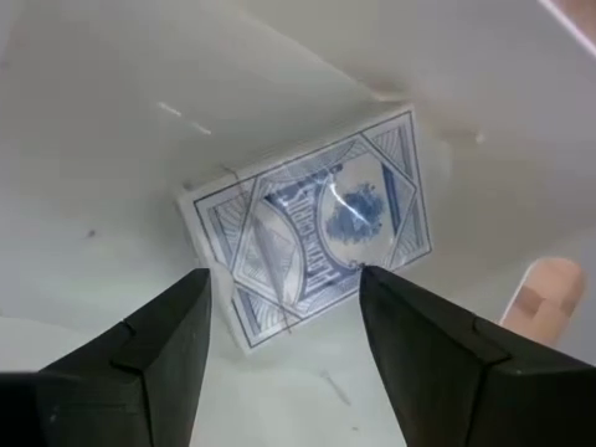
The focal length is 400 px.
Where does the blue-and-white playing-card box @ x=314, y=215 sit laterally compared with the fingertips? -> Just about 1.1 cm to the right.
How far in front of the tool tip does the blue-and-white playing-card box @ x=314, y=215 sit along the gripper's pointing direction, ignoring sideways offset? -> Approximately 4.4 cm.
